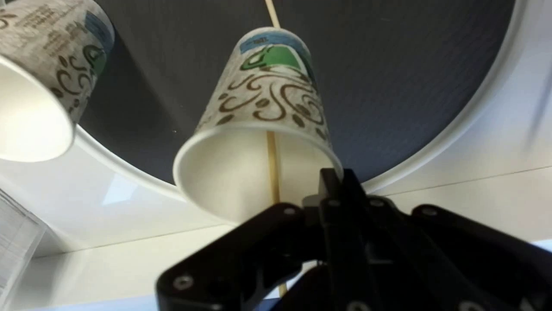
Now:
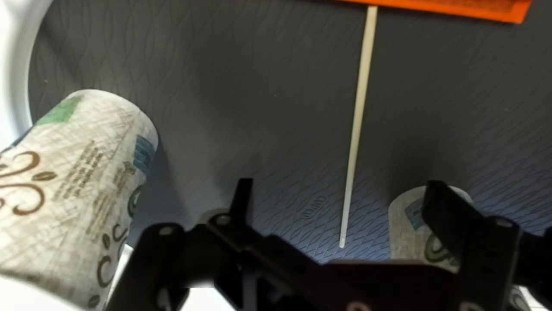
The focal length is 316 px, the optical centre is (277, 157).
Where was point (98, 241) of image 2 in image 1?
[54, 57]
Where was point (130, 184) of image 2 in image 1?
[83, 38]
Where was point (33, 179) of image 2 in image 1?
[0, 16]
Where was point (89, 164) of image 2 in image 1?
[43, 14]
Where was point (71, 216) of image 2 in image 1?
[29, 35]
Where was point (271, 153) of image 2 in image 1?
[203, 16]
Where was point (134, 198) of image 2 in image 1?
[91, 52]
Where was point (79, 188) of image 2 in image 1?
[35, 24]
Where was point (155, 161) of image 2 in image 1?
[119, 53]
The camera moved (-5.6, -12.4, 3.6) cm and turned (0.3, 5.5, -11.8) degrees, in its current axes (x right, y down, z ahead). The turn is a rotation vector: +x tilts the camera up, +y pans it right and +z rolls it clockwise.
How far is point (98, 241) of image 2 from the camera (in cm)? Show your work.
Same point in image 1: (54, 57)
Lens distortion: small
Without the rotation = (54, 57) rotated by (-0.3, -5.5, 11.8) degrees = (34, 2)
Disparity in y = 2 − 241 = -239 px
Pixels from centre = 2 − 157 = -155 px
Depth = (focal length × move down − pixels from centre × move ahead) ÷ disparity = (316 × (-12.4) − (-155) × 3.6) ÷ (-239) = (-3918.4 − (-558)) ÷ (-239) = -3360.4 ÷ (-239) = 14.1 cm
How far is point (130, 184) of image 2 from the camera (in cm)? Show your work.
Same point in image 1: (83, 38)
Lens distortion: small
Without the rotation = (83, 38) rotated by (-0.3, -5.5, 11.8) degrees = (70, -10)
Disparity in y = -10 − 184 = -194 px
Pixels from centre = -10 − 157 = -167 px
Depth = (focal length × move down − pixels from centre × move ahead) ÷ disparity = (316 × (-12.4) − (-167) × 3.6) ÷ (-194) = (-3918.4 − (-601.2)) ÷ (-194) = -3317.2 ÷ (-194) = 17.1 cm
